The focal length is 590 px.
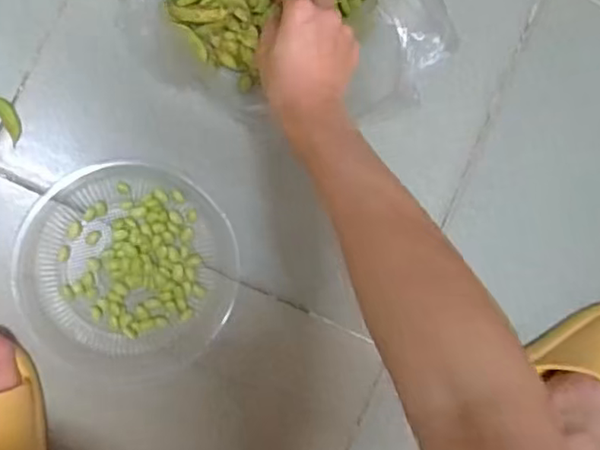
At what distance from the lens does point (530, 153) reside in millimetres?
643

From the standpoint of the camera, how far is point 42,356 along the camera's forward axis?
49.0cm

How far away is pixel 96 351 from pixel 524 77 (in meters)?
0.48

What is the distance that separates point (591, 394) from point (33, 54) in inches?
22.50

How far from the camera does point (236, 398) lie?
546 mm

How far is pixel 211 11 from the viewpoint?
1.536 ft

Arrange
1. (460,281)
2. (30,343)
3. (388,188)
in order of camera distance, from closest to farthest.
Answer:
1. (460,281)
2. (388,188)
3. (30,343)

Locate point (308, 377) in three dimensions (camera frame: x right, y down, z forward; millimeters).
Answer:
(5, 138, 570)

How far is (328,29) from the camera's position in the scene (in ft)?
1.32

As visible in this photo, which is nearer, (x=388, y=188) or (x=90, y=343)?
(x=388, y=188)

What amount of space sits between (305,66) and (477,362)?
0.22 m

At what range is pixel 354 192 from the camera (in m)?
0.35

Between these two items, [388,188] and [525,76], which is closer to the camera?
[388,188]

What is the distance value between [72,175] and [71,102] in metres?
0.06

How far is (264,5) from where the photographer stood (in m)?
0.48

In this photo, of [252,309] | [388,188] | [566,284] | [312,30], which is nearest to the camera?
[388,188]

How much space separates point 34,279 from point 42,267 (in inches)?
0.46

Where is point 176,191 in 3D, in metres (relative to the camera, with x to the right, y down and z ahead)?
(-0.109, -0.029, 0.509)

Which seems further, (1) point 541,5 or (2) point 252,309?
(1) point 541,5

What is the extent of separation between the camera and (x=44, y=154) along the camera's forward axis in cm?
47.9

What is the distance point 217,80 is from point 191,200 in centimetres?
10.8

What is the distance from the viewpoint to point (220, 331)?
529 millimetres

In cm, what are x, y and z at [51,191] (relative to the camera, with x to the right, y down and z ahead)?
(-20.9, -2.7, 47.7)
